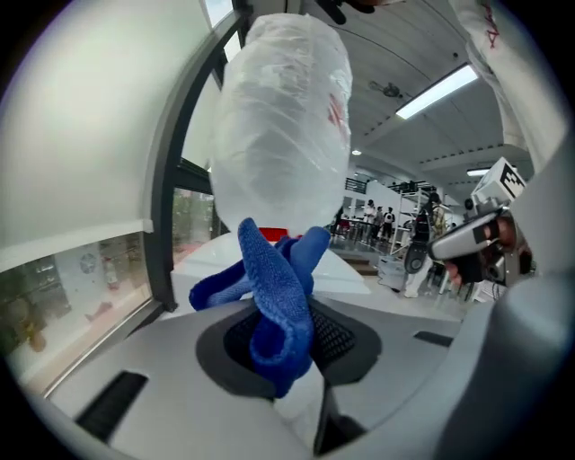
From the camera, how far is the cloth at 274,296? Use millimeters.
~79 mm

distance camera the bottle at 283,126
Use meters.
~0.125 m

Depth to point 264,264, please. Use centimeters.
~8.6 cm

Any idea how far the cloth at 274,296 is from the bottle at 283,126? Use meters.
~0.160 m

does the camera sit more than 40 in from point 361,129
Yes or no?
yes

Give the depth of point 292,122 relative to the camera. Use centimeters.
~12.7 cm

